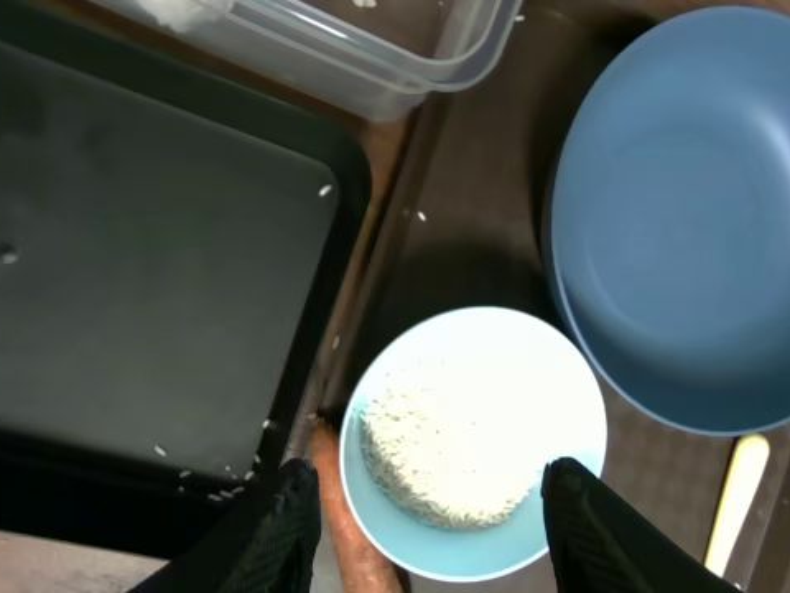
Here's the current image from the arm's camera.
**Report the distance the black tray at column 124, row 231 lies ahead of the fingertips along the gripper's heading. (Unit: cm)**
approximately 15.3 centimeters

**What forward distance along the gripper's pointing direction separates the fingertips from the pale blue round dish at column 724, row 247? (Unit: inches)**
approximately 8.6 inches

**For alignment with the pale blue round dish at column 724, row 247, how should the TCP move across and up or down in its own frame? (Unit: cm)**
17.2 centimeters to the right and 3.7 centimeters down

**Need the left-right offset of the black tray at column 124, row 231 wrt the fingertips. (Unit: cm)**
13.3 centimeters to the left

